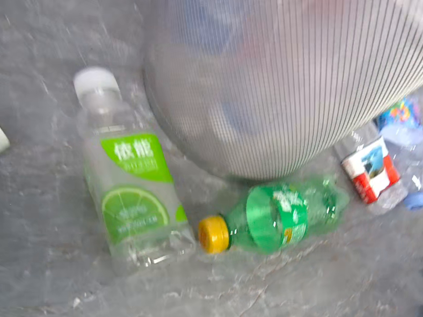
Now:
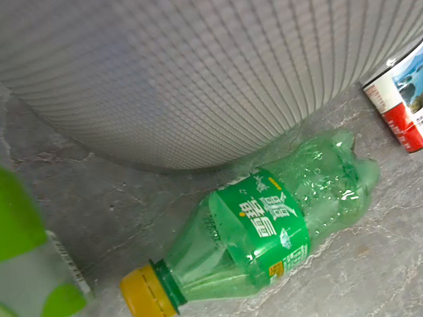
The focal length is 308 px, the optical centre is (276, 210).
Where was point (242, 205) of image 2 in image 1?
[274, 193]
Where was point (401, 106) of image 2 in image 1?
[364, 174]
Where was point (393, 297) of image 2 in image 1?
[352, 297]
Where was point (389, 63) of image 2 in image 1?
[358, 148]
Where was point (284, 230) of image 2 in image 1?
[295, 211]
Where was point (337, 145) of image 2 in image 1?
[326, 181]
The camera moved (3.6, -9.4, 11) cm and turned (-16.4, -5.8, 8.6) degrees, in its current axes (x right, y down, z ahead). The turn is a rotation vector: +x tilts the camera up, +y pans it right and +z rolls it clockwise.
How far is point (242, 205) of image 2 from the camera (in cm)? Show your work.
Match in image 1: (274, 193)
Lens distortion: small
With the camera's turn undone = (274, 193) rotated by (16.4, 5.8, -8.6) degrees = (297, 99)
Shift in y = 99 − 205 = -106 px
Pixels from centre = 99 − 210 = -111 px
Depth = (focal length × move down − pixels from centre × move ahead) ÷ shift = (308 × (-9.4) − (-111) × 11) ÷ (-106) = (-2895.2 − (-1221)) ÷ (-106) = -1674.2 ÷ (-106) = 15.8 cm
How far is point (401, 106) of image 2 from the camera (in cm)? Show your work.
Match in image 1: (364, 174)
Lens distortion: small, but non-square pixels can throw off triangulation
Depth by eye ≈ 24.3 cm
